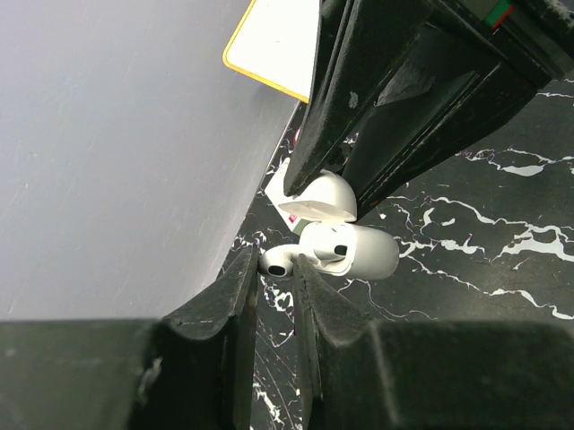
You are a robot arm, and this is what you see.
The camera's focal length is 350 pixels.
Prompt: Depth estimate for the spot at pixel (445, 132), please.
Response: approximately 124 millimeters

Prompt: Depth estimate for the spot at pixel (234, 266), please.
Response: approximately 124 millimeters

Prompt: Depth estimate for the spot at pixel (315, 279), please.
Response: approximately 109 millimeters

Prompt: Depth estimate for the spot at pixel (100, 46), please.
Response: approximately 445 millimeters

